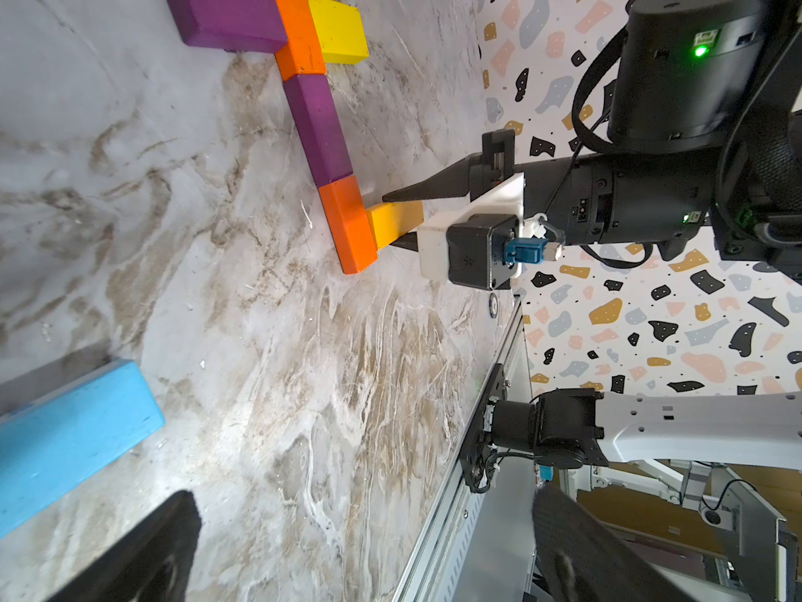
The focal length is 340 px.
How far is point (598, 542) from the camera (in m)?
0.071
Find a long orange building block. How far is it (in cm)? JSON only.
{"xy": [299, 59], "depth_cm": 20.2}
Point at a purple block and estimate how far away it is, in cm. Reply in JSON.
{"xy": [307, 89], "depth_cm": 20.8}
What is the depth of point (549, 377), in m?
0.766
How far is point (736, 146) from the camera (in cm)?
18.2
